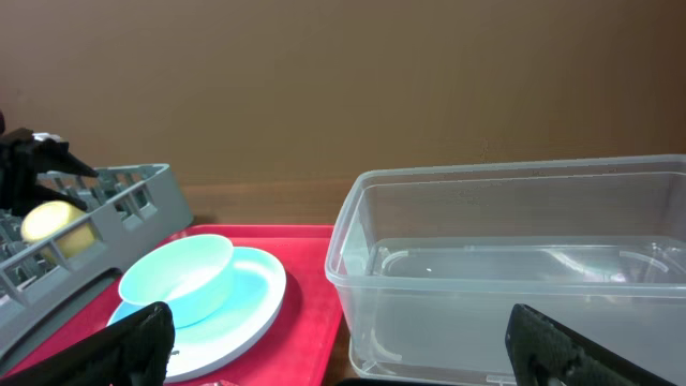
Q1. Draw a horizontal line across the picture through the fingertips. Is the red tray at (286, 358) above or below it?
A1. Below.

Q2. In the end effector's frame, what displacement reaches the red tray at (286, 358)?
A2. Left: 4.7 cm, then down: 18.6 cm, then forward: 14.2 cm.

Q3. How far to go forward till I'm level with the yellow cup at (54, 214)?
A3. 27.7 cm.

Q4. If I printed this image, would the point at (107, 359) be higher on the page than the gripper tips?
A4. No.

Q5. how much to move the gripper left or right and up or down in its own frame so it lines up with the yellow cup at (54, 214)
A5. Left: 33.3 cm, then down: 11.9 cm.

